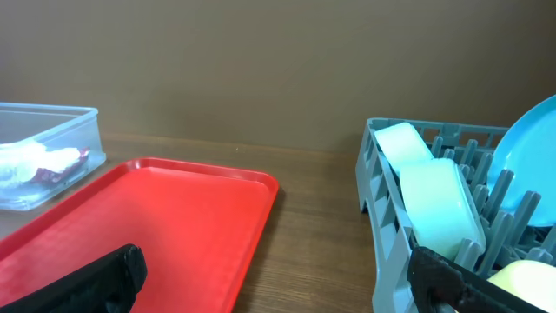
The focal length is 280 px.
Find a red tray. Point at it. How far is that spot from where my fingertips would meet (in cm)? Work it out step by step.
Where the fingertips would meet: pixel (274, 259), depth ≈ 9.5 cm
Red tray: pixel (184, 209), depth ≈ 42.1 cm
Ahead = object depth - fingertip depth = 42.1 - 9.5 = 32.6 cm
Right of the fingertips ≈ -13.5 cm
Down from the fingertips ≈ 4.5 cm
Straight-line distance = sqrt(ahead^2 + right^2 + down^2) = sqrt(32.6^2 + (-13.5)^2 + 4.5^2) = 35.6 cm
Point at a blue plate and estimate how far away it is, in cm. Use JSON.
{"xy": [526, 149], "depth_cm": 39.8}
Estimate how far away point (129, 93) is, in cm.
64.7
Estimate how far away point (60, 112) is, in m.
0.529
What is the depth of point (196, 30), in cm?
56.2
